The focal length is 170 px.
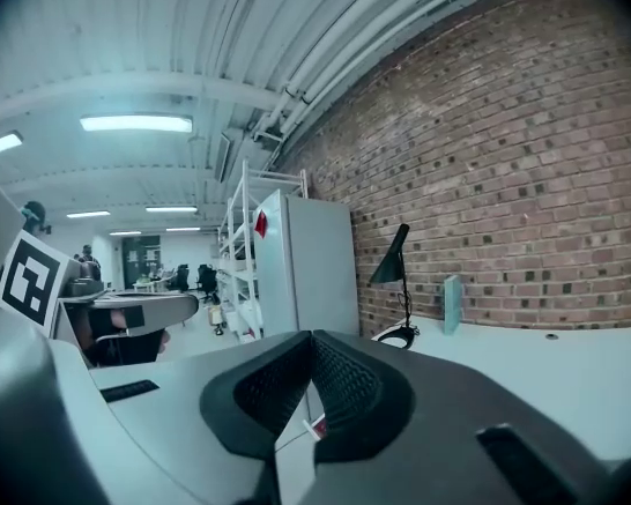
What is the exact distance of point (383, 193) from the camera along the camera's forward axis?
40.94 inches

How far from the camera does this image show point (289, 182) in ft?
5.162

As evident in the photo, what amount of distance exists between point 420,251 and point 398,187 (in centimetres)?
39.7

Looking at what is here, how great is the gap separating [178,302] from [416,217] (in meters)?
1.040

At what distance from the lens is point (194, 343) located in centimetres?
217.4

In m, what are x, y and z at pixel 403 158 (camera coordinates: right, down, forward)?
(0.525, -0.551, 0.888)

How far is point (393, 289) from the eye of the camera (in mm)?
1033

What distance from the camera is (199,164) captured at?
2452 millimetres

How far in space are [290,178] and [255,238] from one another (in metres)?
0.724

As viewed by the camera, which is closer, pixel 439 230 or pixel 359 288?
pixel 439 230

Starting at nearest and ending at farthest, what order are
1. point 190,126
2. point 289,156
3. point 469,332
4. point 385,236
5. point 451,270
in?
point 469,332
point 451,270
point 385,236
point 190,126
point 289,156

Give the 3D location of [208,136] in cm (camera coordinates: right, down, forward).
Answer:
(-145.6, -155.4, 187.1)

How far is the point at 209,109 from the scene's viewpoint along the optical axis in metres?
1.419

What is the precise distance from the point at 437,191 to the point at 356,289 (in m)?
0.796

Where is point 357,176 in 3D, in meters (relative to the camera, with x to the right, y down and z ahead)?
(0.309, -0.557, 1.190)

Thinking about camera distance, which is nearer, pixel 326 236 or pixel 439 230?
pixel 439 230

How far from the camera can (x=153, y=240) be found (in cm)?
380.8

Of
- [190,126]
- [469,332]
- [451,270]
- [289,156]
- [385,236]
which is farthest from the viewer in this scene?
[289,156]

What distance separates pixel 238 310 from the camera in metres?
2.011

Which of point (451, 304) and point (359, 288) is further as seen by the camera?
point (359, 288)

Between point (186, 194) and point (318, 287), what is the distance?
4165 mm

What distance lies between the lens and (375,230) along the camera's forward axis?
1.122 metres

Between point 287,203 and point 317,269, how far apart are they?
410 mm
